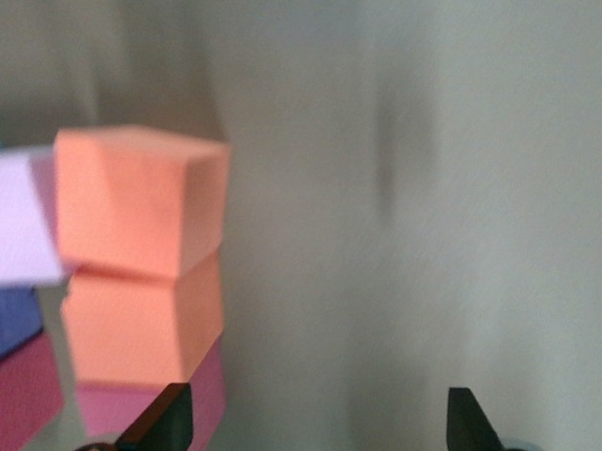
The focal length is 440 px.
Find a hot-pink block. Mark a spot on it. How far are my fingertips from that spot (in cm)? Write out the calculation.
Where the fingertips would meet: pixel (320, 409), depth ≈ 16.4 cm
Hot-pink block: pixel (25, 400), depth ≈ 27.4 cm
Forward = object depth - fingertip depth = 27.4 - 16.4 = 11.0 cm
Right of the fingertips ≈ -19.5 cm
Down from the fingertips ≈ 3.6 cm
Straight-line distance = sqrt(forward^2 + right^2 + down^2) = sqrt(11.0^2 + (-19.5)^2 + 3.6^2) = 22.7 cm
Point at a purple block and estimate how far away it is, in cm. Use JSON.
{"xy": [22, 256], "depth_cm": 20.5}
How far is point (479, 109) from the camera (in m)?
0.232
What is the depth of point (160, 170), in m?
0.192
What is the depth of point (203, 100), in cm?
23.9
